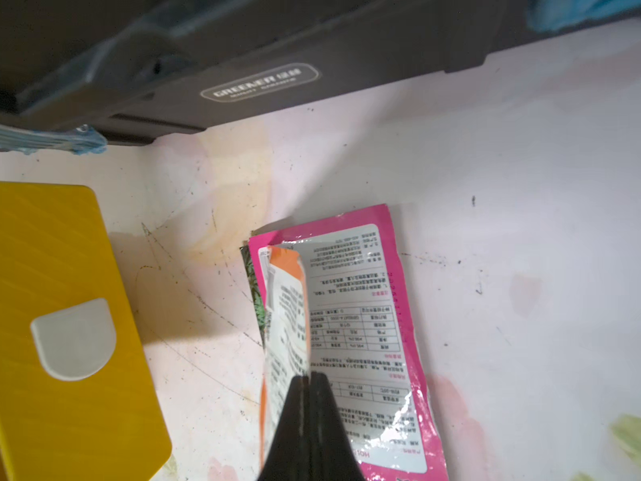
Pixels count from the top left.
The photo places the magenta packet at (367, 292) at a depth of 0.163 meters.
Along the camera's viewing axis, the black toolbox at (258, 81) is 0.120 meters out.
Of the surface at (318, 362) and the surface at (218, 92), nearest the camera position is the surface at (218, 92).
